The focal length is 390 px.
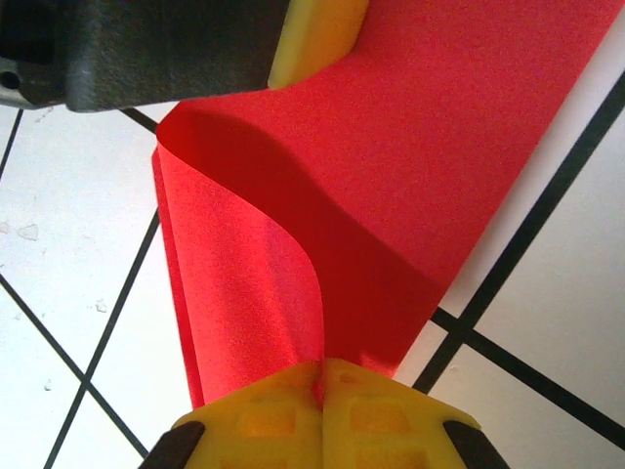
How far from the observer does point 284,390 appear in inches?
2.95

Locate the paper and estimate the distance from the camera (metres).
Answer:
[249,283], 0.112 metres

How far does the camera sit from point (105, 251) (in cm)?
14.5

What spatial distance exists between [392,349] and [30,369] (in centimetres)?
16.1

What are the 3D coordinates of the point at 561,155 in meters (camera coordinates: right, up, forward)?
(0.053, 0.018, 0.082)

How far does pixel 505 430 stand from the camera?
8.6 centimetres

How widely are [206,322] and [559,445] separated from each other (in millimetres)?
95

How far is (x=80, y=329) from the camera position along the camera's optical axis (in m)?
0.151

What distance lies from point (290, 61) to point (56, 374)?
0.523 ft

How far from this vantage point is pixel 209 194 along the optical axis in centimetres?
11.7

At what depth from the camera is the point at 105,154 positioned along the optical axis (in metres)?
0.146

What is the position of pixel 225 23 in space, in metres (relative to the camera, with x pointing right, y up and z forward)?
(-0.015, 0.037, 0.067)

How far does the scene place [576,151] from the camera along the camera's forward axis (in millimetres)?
81

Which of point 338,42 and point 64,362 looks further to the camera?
point 64,362

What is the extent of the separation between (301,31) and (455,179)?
4.6 centimetres

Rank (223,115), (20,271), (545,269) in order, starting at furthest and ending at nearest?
(20,271) > (223,115) > (545,269)

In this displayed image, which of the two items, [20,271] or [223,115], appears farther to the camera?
[20,271]

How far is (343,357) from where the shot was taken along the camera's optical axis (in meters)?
0.100
